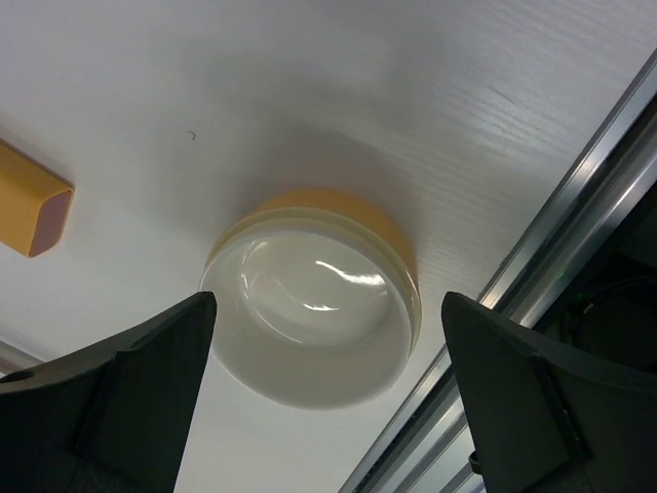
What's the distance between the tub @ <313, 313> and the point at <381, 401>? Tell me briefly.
roughly 0.084 m
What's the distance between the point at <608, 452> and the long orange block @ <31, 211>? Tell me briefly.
roughly 0.285 m
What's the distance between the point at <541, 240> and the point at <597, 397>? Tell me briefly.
roughly 0.168 m
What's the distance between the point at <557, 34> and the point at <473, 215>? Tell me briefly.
roughly 0.089 m
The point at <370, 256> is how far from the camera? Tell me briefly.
0.178 m, roughly.
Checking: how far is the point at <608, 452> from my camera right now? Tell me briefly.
Approximately 0.063 m.
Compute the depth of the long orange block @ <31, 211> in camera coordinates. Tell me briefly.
Looks like 0.234 m.
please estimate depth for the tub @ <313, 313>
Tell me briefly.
Around 0.261 m.
